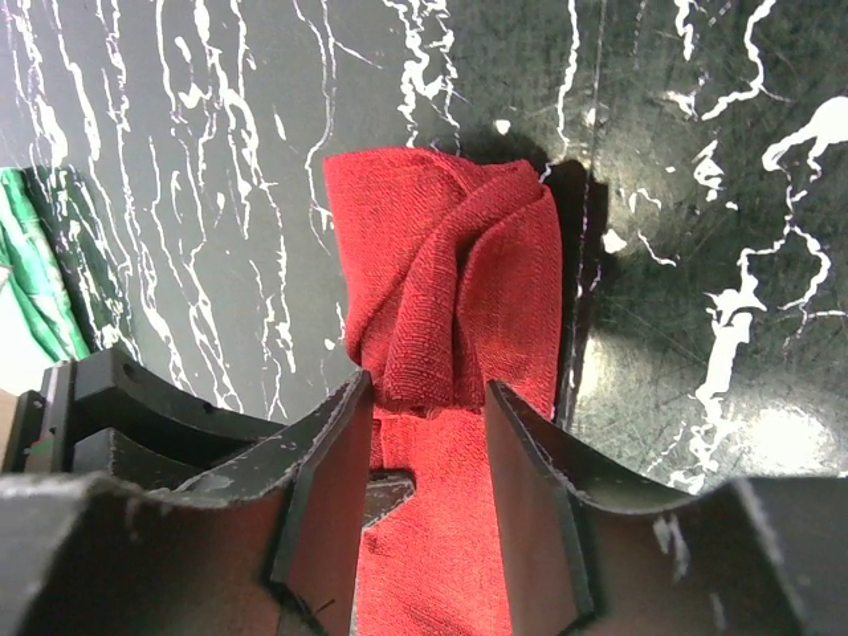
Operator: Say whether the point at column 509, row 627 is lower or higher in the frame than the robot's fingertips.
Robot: lower
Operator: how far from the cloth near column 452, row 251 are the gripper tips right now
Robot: approx. 4.1 cm
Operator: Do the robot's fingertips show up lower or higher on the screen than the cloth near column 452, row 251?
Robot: lower
